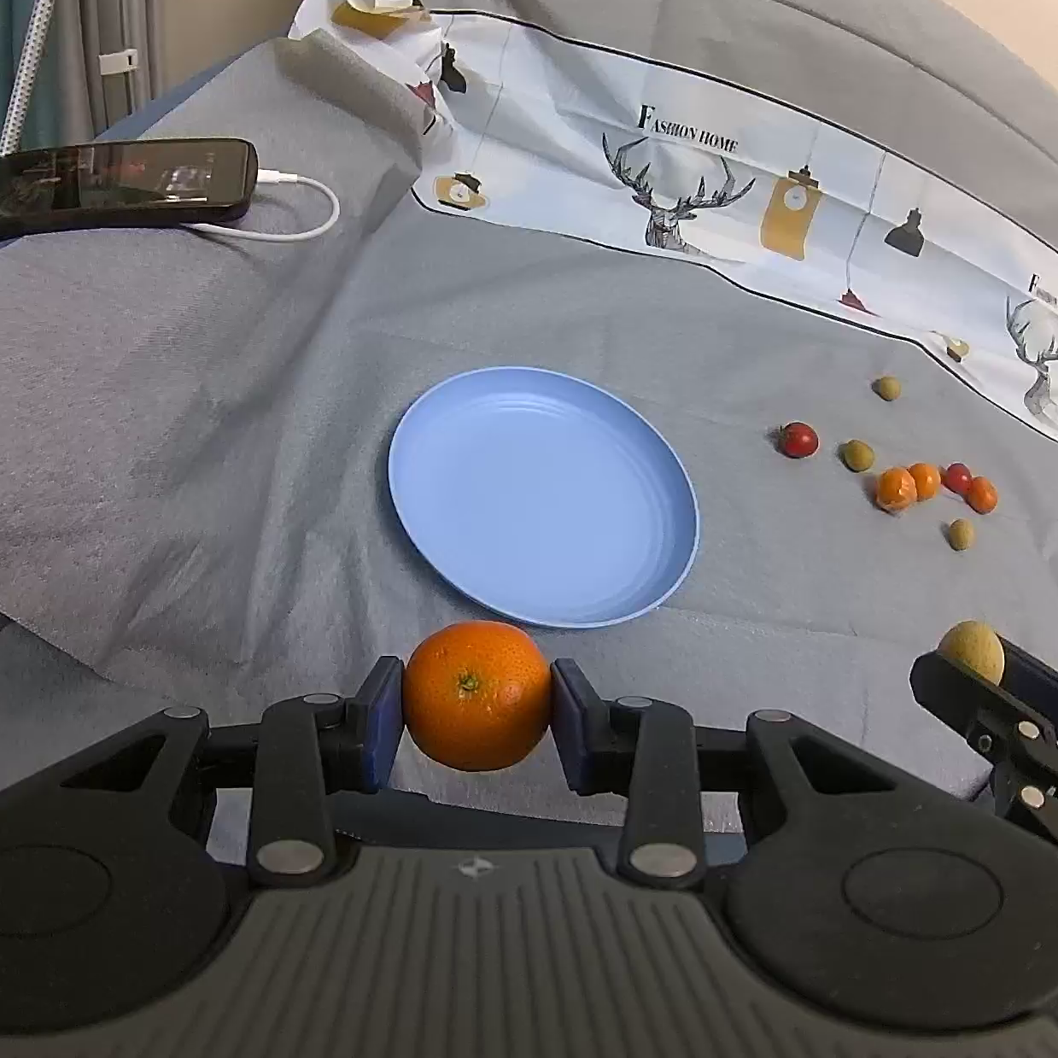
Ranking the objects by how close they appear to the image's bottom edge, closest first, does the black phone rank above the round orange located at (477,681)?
No
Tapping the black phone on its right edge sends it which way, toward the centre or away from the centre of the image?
Away from the centre
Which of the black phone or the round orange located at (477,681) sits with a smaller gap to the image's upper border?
The black phone
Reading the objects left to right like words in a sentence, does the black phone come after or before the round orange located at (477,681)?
Before
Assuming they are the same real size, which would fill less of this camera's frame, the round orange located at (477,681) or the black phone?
The black phone
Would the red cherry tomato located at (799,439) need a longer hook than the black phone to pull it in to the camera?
Yes
